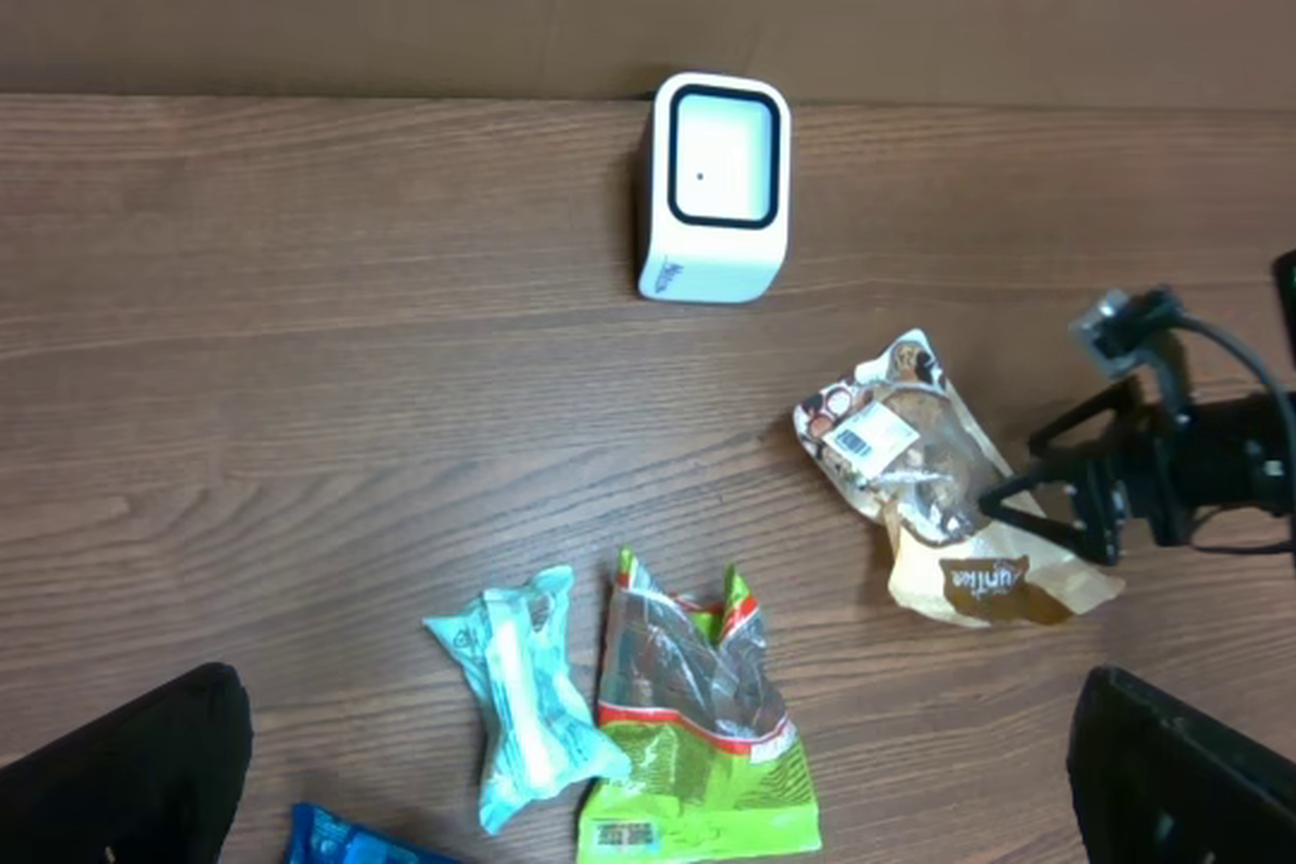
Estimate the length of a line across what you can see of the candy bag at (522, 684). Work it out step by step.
True span ~ 10.9 cm
Edges: (494, 591), (555, 793)
Apparent span = sqrt((555 - 494)**2 + (793 - 591)**2) = 211 px
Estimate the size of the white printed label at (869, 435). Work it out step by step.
True span ~ 3.8 cm
Edges: (851, 417), (893, 460)
Apparent span = sqrt((893 - 851)**2 + (460 - 417)**2) = 60 px
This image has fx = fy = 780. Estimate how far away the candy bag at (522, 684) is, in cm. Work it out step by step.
Depth = focal length * true span / apparent span = 780 * 10.9 / 211 = 40.3 cm
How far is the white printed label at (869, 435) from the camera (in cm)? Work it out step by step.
Depth = focal length * true span / apparent span = 780 * 3.8 / 60 = 49.4 cm
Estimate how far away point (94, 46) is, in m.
0.460
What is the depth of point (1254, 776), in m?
0.067
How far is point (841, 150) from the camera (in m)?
0.608
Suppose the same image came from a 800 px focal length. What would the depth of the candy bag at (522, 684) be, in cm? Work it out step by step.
Depth = focal length * true span / apparent span = 800 * 10.9 / 211 = 41.3 cm
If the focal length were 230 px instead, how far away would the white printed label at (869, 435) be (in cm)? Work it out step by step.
Depth = focal length * true span / apparent span = 230 * 3.8 / 60 = 14.6 cm
